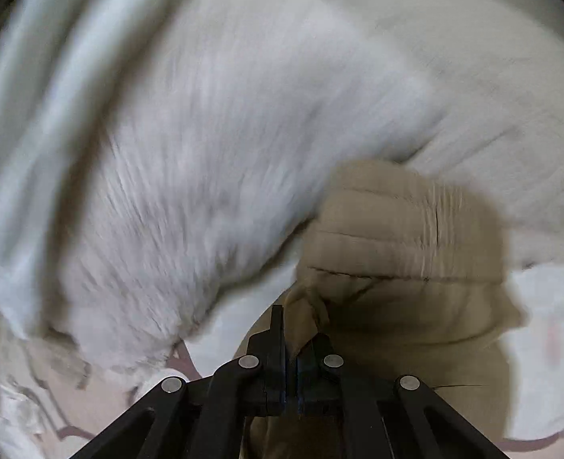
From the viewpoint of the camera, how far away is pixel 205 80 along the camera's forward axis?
0.084 metres

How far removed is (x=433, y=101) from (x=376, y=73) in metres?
0.047

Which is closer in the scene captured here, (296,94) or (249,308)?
(296,94)

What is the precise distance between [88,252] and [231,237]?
0.073m

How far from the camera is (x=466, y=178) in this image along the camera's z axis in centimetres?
12.8

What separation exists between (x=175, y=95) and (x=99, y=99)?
0.037 metres

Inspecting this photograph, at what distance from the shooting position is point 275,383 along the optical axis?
0.067 metres

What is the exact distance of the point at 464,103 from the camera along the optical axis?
0.116 m

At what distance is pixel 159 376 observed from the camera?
153 mm

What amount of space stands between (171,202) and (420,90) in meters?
0.143

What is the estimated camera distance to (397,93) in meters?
0.105

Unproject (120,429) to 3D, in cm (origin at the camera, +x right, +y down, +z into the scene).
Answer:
(-4.3, 5.0, 3.7)

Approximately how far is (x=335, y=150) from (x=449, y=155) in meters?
0.085

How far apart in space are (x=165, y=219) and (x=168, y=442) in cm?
8.4

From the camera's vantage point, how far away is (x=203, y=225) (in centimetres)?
10.5

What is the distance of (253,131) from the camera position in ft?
0.310

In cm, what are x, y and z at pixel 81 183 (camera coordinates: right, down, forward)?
(-9.0, -2.3, 8.3)

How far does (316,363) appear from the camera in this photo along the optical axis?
0.244ft

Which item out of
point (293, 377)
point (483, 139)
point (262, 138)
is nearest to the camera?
point (293, 377)

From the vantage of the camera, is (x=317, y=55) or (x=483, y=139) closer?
(x=317, y=55)

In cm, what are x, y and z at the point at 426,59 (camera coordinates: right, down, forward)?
(9.7, -11.9, 11.8)

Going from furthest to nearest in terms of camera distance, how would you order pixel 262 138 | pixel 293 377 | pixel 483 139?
pixel 483 139, pixel 262 138, pixel 293 377

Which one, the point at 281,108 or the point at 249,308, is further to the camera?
the point at 249,308
